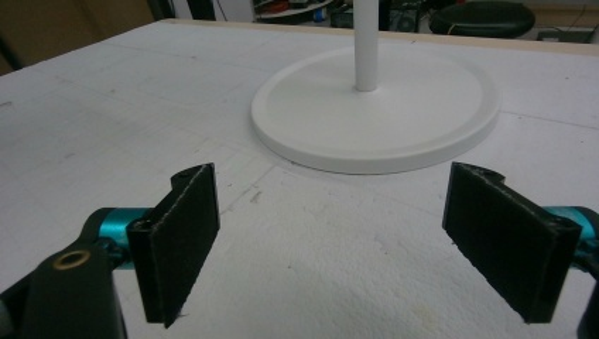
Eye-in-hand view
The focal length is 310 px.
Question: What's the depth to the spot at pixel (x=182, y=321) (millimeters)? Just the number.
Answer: 141

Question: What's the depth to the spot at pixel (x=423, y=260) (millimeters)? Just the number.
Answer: 147

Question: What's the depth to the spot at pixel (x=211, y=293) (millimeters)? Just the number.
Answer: 150

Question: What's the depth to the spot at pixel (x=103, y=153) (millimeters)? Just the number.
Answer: 271

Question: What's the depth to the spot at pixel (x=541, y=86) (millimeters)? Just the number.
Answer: 250

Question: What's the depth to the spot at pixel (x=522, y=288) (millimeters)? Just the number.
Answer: 71

